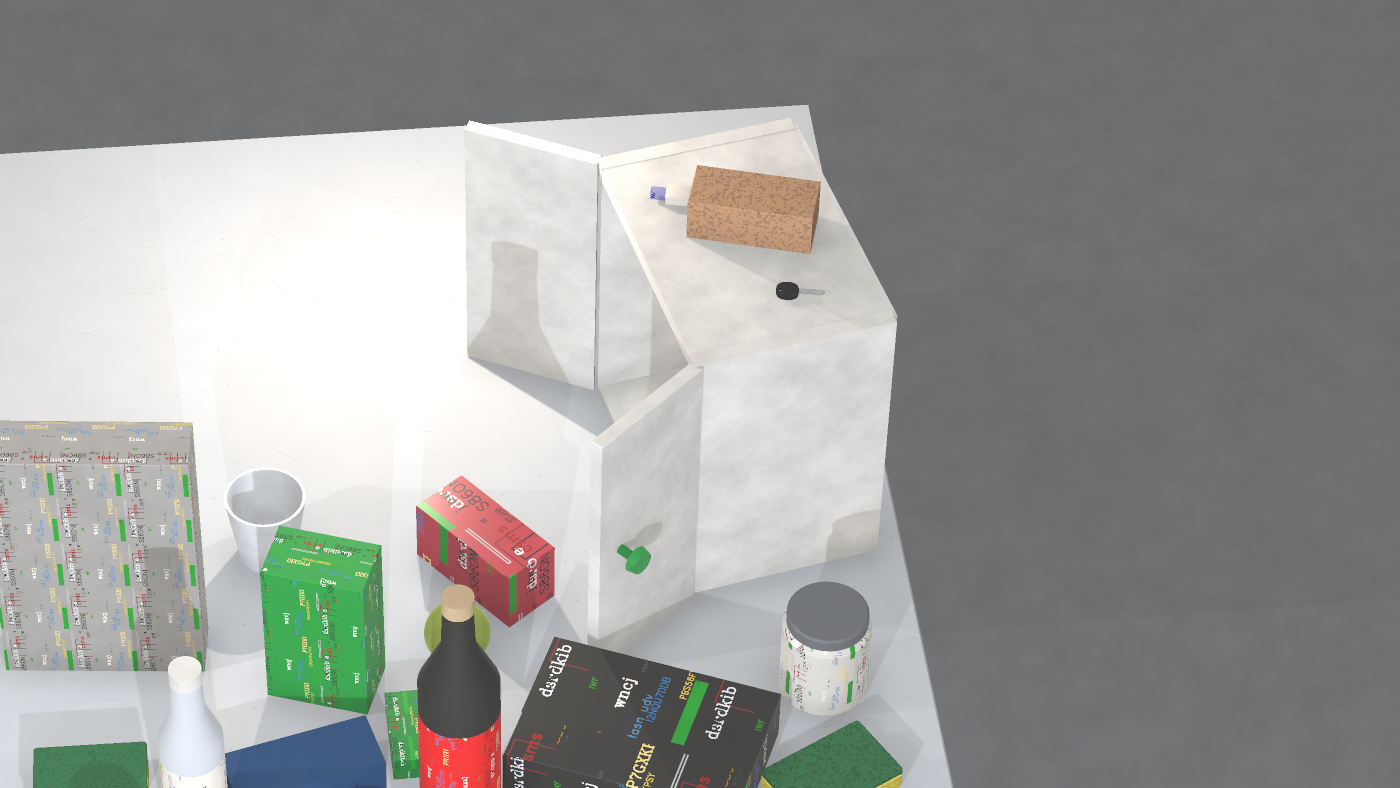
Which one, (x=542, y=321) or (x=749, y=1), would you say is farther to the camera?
(x=749, y=1)

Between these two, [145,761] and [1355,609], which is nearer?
[145,761]

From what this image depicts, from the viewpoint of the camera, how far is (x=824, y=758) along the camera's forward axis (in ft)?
13.486

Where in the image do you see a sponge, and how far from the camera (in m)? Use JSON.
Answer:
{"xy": [837, 763], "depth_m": 4.107}

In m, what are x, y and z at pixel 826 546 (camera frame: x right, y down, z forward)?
(0.125, 0.151, 4.303)

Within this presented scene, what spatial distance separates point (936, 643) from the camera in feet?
17.657

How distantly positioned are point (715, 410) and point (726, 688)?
0.867 feet

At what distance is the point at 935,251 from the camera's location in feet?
19.268

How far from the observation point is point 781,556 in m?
4.291

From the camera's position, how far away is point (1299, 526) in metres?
5.538

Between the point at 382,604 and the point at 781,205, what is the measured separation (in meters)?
0.537

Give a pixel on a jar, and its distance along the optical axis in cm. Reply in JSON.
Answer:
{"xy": [825, 648], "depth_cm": 410.8}

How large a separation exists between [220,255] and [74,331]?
0.185 meters

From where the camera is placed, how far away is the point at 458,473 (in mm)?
4389

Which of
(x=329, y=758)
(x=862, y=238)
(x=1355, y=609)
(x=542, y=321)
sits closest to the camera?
(x=329, y=758)

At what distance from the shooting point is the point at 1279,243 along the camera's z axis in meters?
5.904

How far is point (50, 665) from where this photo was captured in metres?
4.185

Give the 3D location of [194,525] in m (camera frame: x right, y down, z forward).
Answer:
(-0.472, 0.123, 4.062)

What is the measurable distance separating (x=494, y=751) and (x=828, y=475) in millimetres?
464
